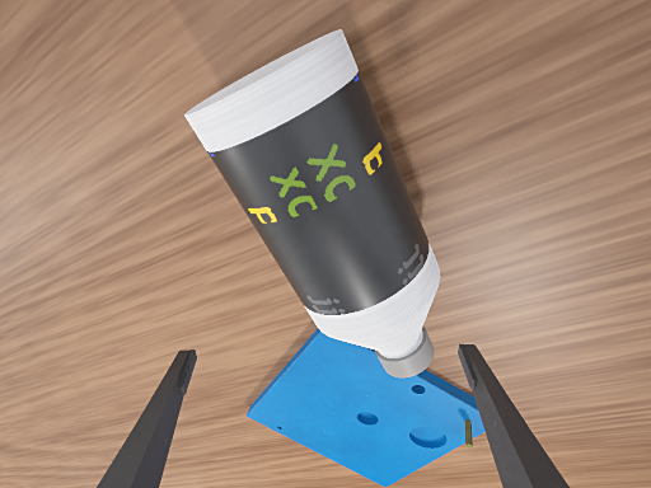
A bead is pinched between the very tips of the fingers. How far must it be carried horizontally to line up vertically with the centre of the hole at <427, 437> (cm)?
about 19cm
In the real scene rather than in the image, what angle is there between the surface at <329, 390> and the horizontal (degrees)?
about 0°
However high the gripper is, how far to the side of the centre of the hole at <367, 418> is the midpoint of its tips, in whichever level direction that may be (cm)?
about 17cm
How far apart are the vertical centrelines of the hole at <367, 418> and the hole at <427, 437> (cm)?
about 5cm
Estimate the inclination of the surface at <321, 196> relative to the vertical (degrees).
about 69°
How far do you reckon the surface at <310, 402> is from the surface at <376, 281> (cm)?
about 19cm
